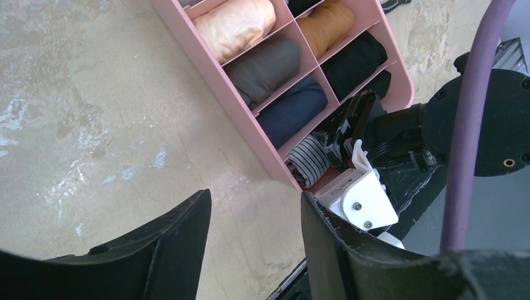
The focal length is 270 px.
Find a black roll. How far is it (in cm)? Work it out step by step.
Location: (356, 62)
Edge pixels: (341, 50), (366, 78)
Size in pixels = √((366 - 341)² + (78 - 50)²) = 38 px
True size ≈ 5.2 cm
Distance from the camera = focal length × true size / size in pixels = 270 × 5.2 / 38 = 36.9 cm
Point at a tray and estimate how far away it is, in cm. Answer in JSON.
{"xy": [219, 82], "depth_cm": 28.1}
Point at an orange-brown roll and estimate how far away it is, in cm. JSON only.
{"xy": [327, 24], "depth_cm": 34.1}
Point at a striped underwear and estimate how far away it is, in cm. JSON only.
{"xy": [309, 159], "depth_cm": 30.2}
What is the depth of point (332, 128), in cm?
29.6
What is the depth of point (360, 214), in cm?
19.0
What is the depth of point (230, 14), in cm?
28.5
